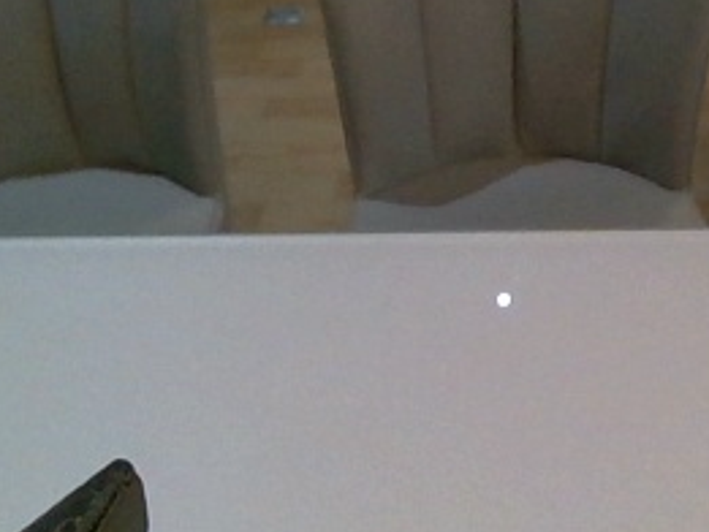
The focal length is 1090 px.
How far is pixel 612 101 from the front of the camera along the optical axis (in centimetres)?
122.9

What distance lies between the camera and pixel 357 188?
1.293 meters

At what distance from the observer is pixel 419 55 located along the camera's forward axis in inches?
47.97

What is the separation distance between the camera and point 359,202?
4.300 feet
